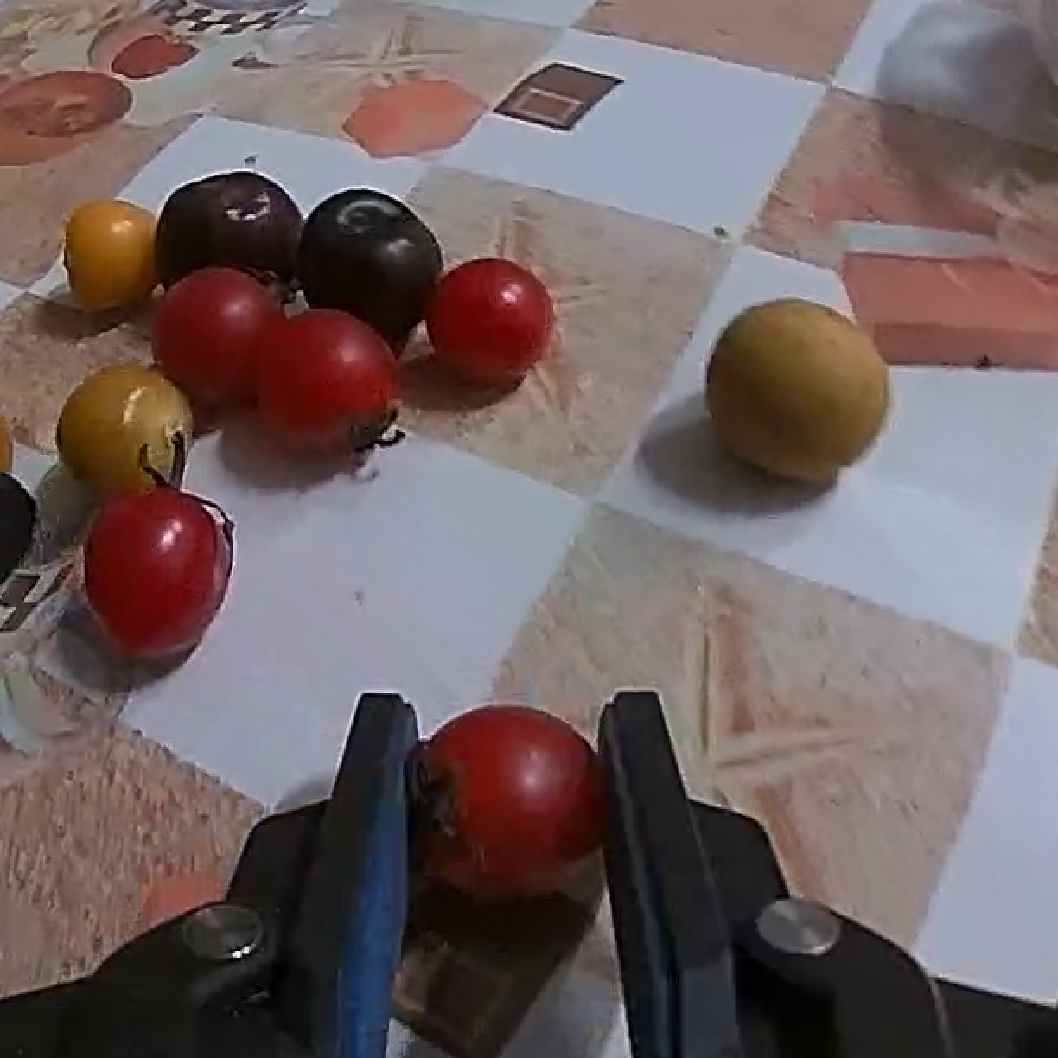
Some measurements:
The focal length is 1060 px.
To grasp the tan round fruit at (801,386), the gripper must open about 1.1 inches.
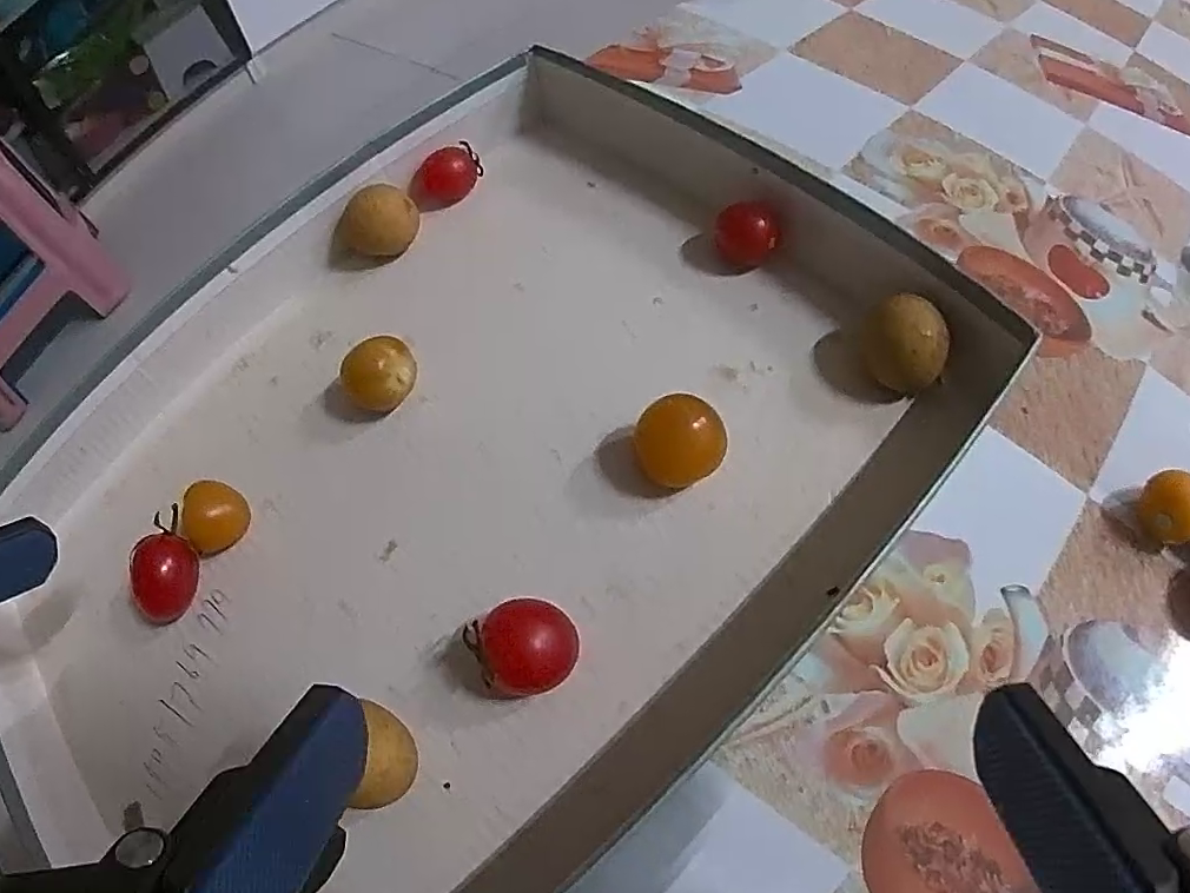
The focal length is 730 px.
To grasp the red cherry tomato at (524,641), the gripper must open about 0.9 inches.
